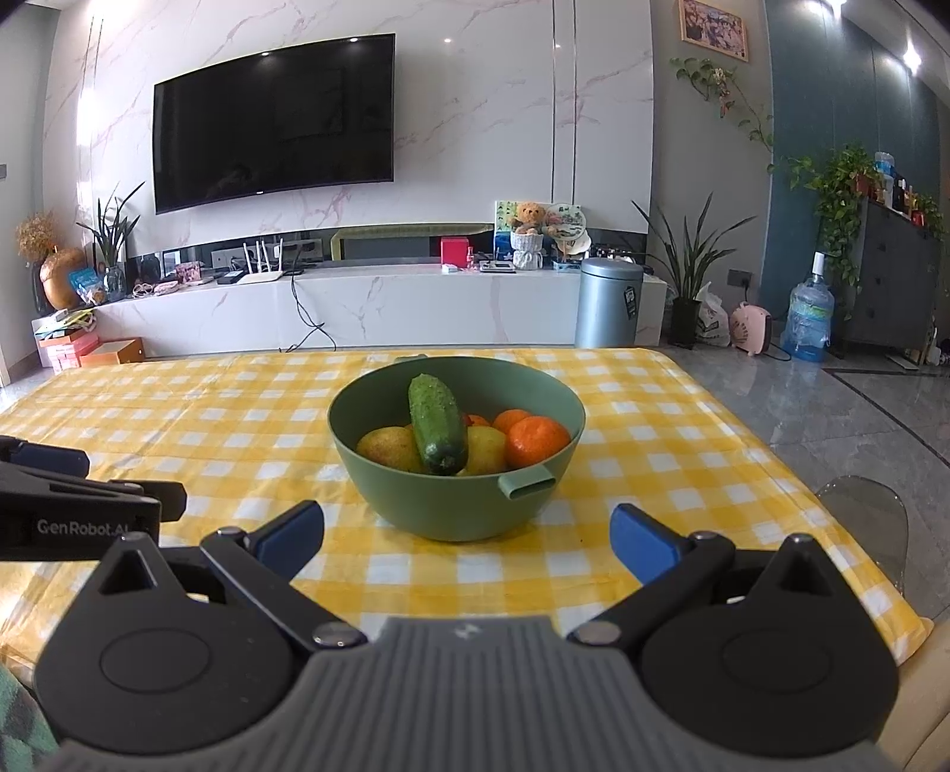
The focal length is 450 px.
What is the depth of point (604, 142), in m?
1.72
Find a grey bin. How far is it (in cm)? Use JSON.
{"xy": [611, 285], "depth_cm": 152.9}
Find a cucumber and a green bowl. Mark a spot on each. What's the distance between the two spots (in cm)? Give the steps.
Cucumber: pixel (440, 430), depth ≈ 29.0 cm
Green bowl: pixel (423, 505), depth ≈ 27.1 cm
Difference in the image plane ≈ 4.6 cm
Depth difference = 29.0 - 27.1 = 1.9 cm
Total distance = sqrt(difference in the image plane^2 + depth difference^2) = sqrt(4.6^2 + 1.9^2) = 5.0 cm
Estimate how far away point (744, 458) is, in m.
0.40
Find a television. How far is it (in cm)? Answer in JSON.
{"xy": [298, 116], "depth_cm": 151.0}
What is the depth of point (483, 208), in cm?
185.4
